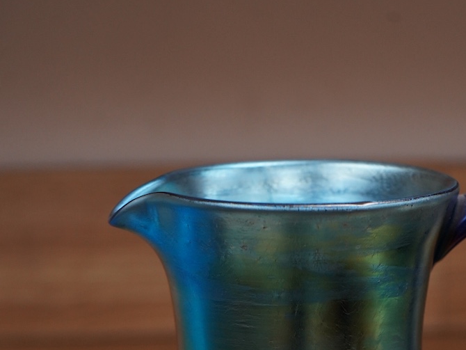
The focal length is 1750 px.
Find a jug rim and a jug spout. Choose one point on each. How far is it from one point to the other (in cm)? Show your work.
Jug rim: pixel (301, 172), depth ≈ 61.3 cm
Jug spout: pixel (138, 213), depth ≈ 55.3 cm
Difference in the image plane ≈ 5.6 cm
Depth difference = 61.3 − 55.3 = 6.0 cm
Straight-line distance = √(difference in the image plane² + depth difference²) = √(5.6² + 6.0²) = 8.2 cm
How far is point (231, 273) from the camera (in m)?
0.538
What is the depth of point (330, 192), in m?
0.615
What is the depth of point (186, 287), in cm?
55.6
